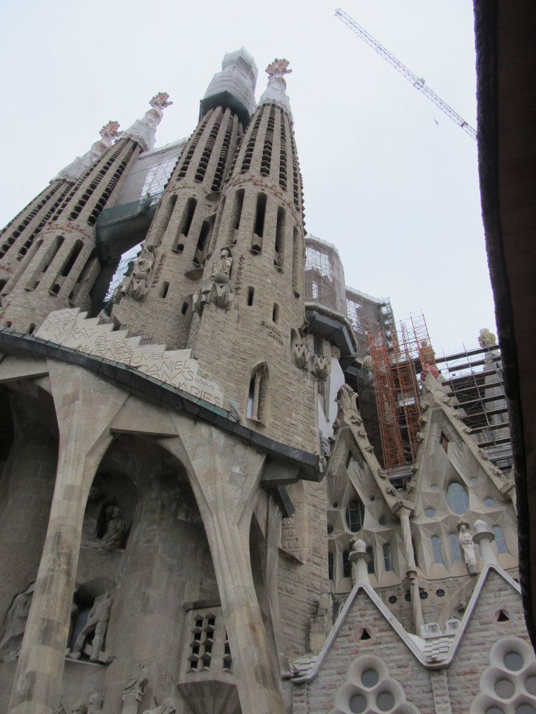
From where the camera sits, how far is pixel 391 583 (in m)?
16.1

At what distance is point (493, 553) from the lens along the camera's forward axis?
10.4 m

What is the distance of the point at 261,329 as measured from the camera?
52.2 ft

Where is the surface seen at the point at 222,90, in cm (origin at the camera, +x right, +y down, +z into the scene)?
(-218, -1293, 3269)

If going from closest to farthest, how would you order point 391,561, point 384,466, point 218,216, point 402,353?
point 391,561 → point 218,216 → point 384,466 → point 402,353

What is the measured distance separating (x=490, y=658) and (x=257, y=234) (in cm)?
1371

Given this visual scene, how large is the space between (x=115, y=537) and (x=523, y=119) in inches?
399

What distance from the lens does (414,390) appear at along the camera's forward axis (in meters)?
29.2

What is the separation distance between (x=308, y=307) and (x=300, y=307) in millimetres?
9793

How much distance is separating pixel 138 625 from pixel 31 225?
903 inches

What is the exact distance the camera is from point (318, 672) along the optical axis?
980 cm

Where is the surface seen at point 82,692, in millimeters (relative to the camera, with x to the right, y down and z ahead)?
(-2639, 4758, 9578)

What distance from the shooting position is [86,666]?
9.84 meters

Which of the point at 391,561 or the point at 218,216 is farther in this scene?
the point at 218,216

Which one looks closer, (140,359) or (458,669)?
(458,669)

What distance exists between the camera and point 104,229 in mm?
27750

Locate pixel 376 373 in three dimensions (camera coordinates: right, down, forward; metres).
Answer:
(4.98, 0.75, 31.00)

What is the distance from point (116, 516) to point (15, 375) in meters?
3.07

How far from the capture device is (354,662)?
969 centimetres

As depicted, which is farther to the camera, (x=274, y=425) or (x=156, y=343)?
(x=156, y=343)

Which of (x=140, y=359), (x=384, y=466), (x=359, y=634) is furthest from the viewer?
(x=384, y=466)

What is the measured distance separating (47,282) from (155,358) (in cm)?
1221

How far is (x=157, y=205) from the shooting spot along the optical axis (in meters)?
27.7
